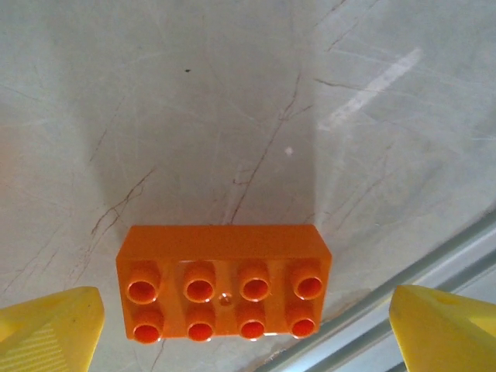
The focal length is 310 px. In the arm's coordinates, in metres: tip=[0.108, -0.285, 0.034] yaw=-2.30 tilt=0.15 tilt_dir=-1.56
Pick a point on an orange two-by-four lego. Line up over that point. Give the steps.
Orange two-by-four lego: at (223, 283)
Spot straight below the gripper: (246, 302)
Gap right in the picture ≈ -0.007 m
Gap up in the picture ≈ 0.006 m
Picture right, in the arm's axes = (cos(yaw), sin(yaw)) = (cos(-2.30), sin(-2.30)) = (-0.666, -0.746)
Picture up, in the arm's axes = (-sin(yaw), cos(yaw)) = (0.746, -0.666)
Move = gap right × picture right + gap up × picture up = -0.007 × (-0.666, -0.746) + 0.006 × (0.746, -0.666) = (0.009, 0.001) m
New position = tip + move = (0.108, -0.285) + (0.009, 0.001) = (0.117, -0.284) m
Length of the move = √(0.009² + 0.001²) = 0.009 m
Already lined up (within 0.02 m)? 0.009 < 0.02, so yes
